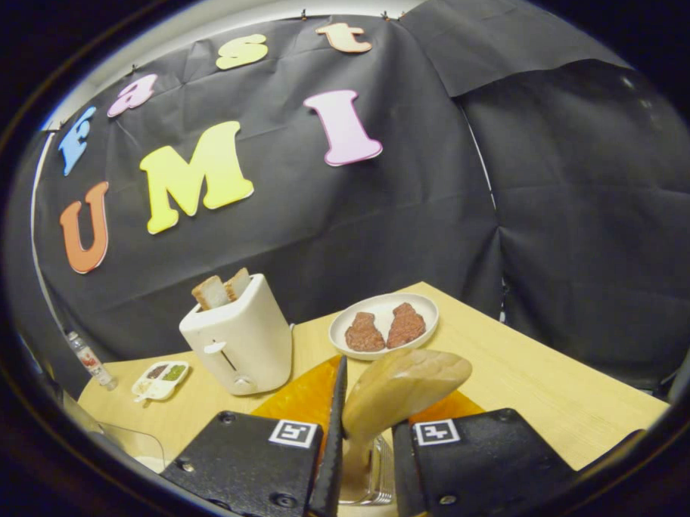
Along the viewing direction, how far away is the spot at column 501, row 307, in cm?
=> 78.2
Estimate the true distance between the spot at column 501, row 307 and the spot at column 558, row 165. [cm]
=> 62.4
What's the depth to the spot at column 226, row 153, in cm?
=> 57.6
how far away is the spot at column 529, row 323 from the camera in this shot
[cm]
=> 67.8
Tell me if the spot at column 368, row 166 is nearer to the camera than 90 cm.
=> yes
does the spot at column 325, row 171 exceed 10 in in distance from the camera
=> yes
